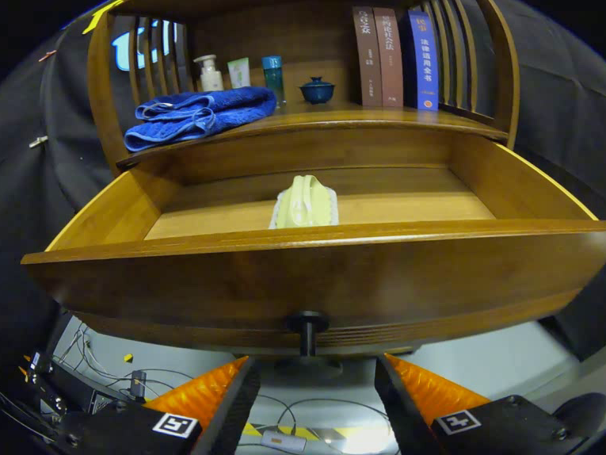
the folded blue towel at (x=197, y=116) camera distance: 0.267m
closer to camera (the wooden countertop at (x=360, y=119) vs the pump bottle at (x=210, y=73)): the wooden countertop
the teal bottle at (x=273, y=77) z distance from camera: 0.436m
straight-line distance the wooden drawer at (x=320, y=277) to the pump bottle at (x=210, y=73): 0.538m
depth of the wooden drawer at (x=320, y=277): 0.108m
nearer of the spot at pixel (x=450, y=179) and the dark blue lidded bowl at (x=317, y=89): the spot at pixel (x=450, y=179)
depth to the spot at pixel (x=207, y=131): 0.257m
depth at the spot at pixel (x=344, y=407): 0.607m
